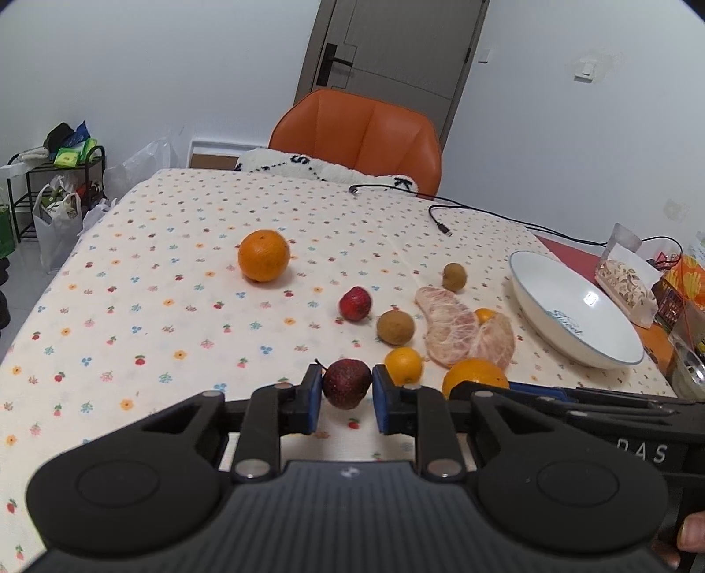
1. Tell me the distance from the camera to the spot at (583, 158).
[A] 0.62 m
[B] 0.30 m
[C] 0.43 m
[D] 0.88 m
D
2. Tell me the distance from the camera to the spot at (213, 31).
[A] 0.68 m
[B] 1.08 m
B
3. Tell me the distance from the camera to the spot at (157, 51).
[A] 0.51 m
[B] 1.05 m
B
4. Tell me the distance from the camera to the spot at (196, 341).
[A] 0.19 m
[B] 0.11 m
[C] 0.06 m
A
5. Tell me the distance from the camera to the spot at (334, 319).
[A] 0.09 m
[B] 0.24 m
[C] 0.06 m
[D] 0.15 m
B
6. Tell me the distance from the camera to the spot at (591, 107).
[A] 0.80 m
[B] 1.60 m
A
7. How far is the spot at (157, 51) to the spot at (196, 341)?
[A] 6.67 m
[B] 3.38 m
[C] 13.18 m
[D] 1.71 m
D
